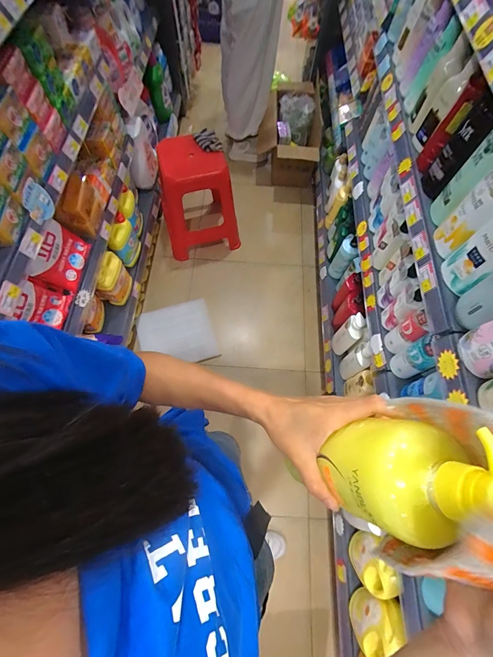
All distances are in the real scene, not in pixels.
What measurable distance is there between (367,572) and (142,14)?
2133mm

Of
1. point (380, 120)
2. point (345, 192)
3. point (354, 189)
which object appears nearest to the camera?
point (380, 120)

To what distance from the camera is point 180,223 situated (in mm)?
1597

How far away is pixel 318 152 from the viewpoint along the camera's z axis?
1632 millimetres

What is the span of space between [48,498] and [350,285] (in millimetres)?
1204

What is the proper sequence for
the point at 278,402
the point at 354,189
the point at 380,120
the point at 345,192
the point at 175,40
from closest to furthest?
the point at 278,402 → the point at 380,120 → the point at 354,189 → the point at 345,192 → the point at 175,40

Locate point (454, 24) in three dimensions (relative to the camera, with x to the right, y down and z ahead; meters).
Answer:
(0.490, -0.718, 0.711)

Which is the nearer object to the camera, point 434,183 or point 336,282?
point 434,183

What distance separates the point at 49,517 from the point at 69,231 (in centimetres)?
106.9

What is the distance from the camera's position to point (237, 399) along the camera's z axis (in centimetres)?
33.7

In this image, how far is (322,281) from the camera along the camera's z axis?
1469 mm

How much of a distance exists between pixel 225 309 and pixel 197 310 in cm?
20.0

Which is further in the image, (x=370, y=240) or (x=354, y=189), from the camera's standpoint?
(x=354, y=189)

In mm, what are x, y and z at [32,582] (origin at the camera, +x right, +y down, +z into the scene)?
(-112, 132, 157)

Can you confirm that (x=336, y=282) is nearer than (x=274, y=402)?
No

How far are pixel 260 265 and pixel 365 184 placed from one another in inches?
26.53

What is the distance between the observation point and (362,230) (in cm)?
112.4

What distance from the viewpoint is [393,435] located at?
0.774 feet

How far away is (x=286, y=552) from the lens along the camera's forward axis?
1171 mm

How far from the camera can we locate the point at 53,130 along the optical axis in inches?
33.63

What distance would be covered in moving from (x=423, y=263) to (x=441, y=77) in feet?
1.488

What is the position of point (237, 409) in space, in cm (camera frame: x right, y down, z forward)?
(-1.0, 9.1, 33.8)

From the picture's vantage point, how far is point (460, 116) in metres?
0.663
